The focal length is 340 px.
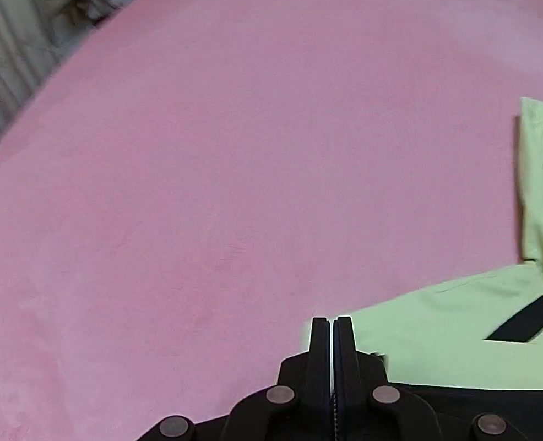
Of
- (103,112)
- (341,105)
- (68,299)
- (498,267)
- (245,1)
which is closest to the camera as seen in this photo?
(498,267)

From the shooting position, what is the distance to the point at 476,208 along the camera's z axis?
27.5 cm

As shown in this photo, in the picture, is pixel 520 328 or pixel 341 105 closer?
pixel 520 328

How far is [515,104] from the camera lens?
355 mm

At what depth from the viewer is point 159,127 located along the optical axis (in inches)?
16.47

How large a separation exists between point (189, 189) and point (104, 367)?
193 millimetres

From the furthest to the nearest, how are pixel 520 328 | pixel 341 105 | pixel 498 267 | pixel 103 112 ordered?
pixel 103 112
pixel 341 105
pixel 498 267
pixel 520 328

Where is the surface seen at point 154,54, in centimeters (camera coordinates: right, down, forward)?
(-23.4, -31.8, 57.0)

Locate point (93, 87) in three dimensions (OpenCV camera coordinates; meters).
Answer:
(-0.345, -0.253, 0.548)

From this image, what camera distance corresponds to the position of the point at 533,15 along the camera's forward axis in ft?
1.837

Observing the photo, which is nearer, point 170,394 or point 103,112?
point 170,394

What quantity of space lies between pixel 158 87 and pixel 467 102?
1.462ft

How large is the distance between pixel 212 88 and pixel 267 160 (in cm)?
17.9

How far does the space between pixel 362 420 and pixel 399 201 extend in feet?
0.839

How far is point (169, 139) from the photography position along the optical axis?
1.309 ft

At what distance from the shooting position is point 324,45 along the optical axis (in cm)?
48.4

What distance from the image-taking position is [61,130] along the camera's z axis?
483 millimetres

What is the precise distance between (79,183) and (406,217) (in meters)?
0.388

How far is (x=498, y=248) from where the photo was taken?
0.247 meters

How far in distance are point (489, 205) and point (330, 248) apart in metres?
0.162

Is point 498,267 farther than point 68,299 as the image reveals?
No

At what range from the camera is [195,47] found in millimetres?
549

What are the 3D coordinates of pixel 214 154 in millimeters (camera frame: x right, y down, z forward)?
(-64, -72, 367)
